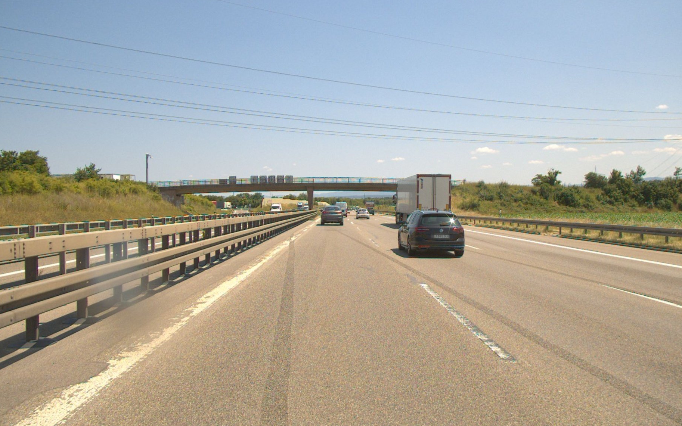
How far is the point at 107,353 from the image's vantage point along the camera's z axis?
248 inches

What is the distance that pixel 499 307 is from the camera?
935 centimetres

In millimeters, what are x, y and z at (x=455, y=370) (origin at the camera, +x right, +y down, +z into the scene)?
(1080, 1419, 5701)

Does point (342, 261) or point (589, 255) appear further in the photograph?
point (589, 255)

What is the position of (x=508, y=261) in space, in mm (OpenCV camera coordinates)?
(4836, 1321, 17319)

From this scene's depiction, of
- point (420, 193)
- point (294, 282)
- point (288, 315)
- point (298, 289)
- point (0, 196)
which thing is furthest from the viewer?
point (0, 196)

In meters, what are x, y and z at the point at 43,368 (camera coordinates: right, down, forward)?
(-2.83, 1.41, 5.79)

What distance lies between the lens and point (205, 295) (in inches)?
405

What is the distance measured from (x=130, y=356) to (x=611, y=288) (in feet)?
30.0

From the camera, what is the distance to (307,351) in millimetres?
6481

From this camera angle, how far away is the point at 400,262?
16.8 m

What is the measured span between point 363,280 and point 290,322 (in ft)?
15.7

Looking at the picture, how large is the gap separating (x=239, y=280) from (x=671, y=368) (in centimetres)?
841

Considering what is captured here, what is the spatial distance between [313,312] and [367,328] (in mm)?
1297

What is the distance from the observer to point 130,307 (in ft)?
30.1

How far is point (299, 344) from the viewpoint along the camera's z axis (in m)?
6.75

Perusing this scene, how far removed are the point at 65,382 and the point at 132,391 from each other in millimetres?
706

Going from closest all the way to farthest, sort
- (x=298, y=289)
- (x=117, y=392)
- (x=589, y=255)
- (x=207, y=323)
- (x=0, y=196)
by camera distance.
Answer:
(x=117, y=392) < (x=207, y=323) < (x=298, y=289) < (x=589, y=255) < (x=0, y=196)

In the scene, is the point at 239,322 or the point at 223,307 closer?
the point at 239,322

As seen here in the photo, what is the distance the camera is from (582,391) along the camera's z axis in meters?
5.05

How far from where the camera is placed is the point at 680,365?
5.91m

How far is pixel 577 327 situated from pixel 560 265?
8.90 metres

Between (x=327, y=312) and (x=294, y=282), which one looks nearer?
(x=327, y=312)
